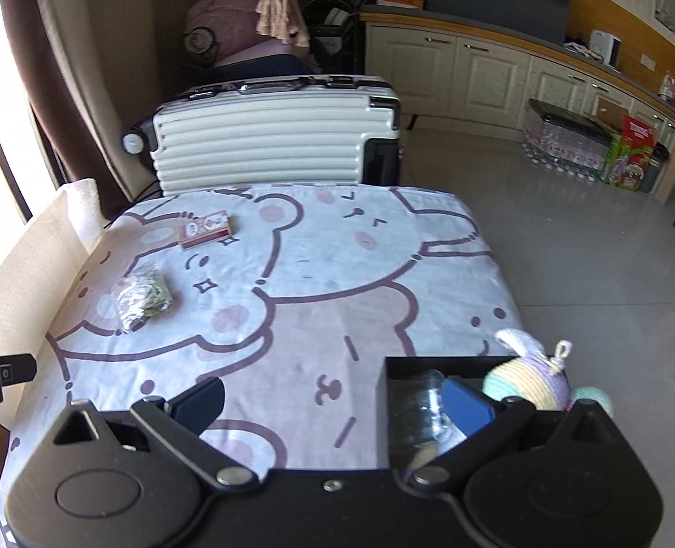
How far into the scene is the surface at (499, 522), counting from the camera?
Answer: Approx. 1.5 inches
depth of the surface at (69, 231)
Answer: Approx. 18.5 inches
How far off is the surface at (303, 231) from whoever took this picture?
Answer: Approx. 21.1 inches
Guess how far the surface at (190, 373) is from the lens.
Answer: Approx. 14.0 inches
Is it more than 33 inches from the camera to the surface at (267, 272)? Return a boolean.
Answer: False
